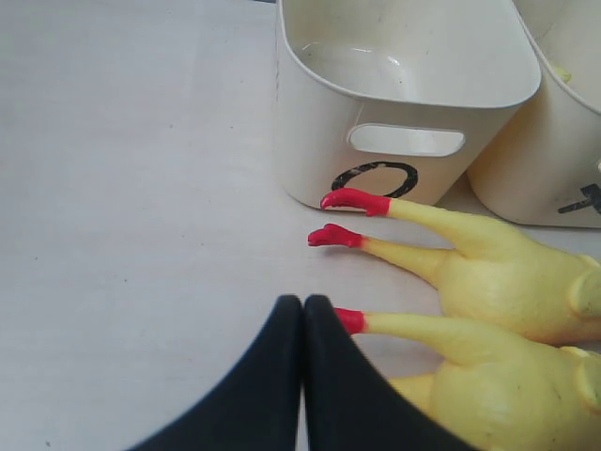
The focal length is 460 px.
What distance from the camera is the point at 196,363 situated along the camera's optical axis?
1.024 feet

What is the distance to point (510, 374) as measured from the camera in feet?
0.819

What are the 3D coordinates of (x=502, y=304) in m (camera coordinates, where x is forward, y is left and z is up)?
(0.289, -0.126, -0.062)

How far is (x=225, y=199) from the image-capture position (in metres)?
0.390

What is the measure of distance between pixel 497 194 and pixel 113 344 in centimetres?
32.5

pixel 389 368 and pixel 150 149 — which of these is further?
pixel 150 149

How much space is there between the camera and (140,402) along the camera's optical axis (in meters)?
0.293

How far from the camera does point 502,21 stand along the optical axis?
362 millimetres

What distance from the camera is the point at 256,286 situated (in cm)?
35.0

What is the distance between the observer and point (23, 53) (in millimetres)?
445

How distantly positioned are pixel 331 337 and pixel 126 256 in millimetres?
288

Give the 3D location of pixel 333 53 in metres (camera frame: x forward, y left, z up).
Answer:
(0.514, -0.038, 0.168)

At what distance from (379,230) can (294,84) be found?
0.521 ft

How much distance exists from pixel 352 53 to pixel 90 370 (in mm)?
401

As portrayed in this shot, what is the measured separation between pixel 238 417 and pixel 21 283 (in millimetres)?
317

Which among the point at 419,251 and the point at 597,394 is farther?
the point at 419,251

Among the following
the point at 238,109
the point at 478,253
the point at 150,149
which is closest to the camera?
the point at 478,253

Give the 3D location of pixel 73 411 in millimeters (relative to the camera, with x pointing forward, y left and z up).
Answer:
(285, 138, -126)

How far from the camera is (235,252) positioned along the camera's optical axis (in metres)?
0.363

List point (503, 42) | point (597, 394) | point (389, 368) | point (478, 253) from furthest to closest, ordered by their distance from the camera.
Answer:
point (503, 42), point (389, 368), point (478, 253), point (597, 394)

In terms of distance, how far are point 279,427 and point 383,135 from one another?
1.315 feet

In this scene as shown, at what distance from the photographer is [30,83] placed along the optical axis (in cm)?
42.6

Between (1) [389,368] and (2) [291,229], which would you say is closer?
(1) [389,368]
